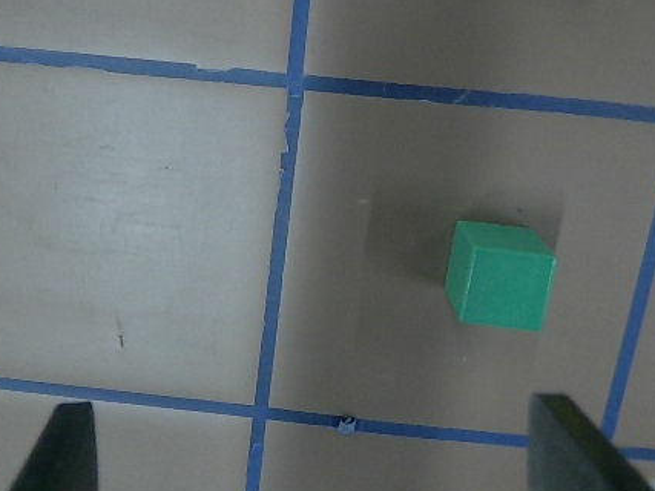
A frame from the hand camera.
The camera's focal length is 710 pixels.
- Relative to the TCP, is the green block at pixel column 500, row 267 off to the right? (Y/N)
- Y
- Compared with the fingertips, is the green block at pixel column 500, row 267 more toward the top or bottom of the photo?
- top
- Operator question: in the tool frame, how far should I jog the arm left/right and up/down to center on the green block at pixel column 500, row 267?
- 13.1 centimeters to the right, 3.5 centimeters down
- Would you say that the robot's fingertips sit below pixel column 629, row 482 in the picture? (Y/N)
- N
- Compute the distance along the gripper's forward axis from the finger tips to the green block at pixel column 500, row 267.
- around 25.4 centimeters
